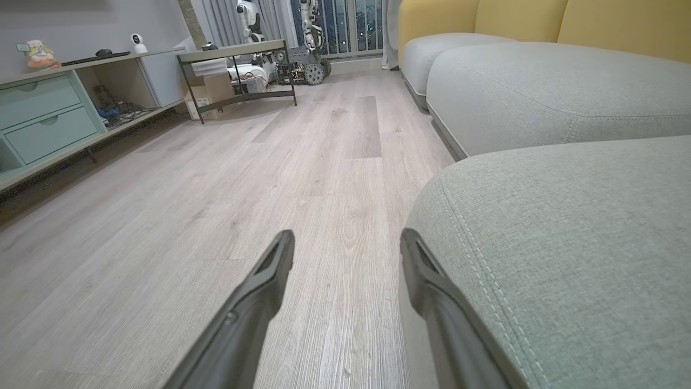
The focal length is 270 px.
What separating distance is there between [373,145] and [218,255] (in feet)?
2.735

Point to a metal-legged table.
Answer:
[232, 51]

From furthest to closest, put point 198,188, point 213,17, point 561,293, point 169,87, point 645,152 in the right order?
point 213,17
point 169,87
point 198,188
point 645,152
point 561,293

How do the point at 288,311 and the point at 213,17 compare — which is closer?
the point at 288,311

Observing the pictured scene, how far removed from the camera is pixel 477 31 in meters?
2.126

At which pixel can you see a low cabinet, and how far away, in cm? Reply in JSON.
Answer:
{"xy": [49, 114], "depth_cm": 117.4}

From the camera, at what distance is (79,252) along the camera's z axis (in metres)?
0.846

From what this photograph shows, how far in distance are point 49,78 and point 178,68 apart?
2.807 ft

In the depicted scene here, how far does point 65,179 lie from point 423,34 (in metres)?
2.680

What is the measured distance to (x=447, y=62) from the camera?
1138mm

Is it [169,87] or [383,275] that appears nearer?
[383,275]

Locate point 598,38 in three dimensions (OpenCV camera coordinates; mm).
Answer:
(985, -613, 1010)

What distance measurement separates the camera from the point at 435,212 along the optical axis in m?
0.285

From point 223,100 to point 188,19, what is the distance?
2.834 feet

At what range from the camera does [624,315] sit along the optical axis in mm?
138

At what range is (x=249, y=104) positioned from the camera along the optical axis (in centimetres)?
237.3

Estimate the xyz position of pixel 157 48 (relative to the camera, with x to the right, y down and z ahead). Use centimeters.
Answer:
(-152.7, -119.7, 215.3)

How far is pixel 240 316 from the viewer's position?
0.266 ft

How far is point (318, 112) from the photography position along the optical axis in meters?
1.880
